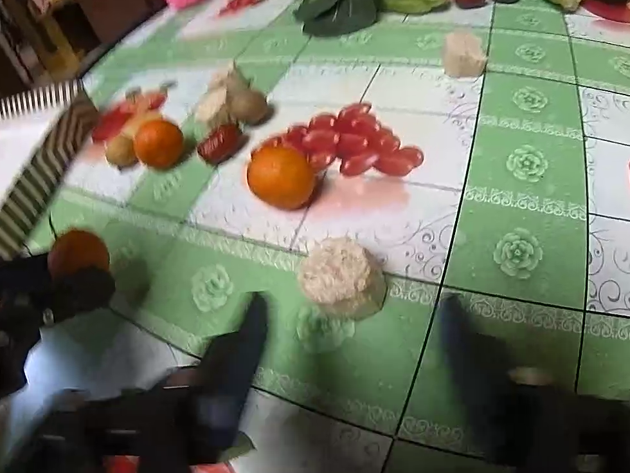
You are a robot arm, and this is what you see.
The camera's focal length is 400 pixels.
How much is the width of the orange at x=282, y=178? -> about 3.1 cm
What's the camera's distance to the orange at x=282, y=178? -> about 16.9 cm
